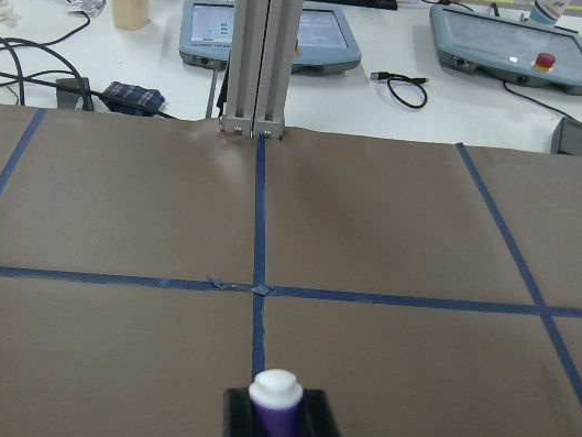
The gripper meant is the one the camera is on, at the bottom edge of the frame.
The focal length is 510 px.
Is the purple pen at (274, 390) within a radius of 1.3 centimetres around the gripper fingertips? no
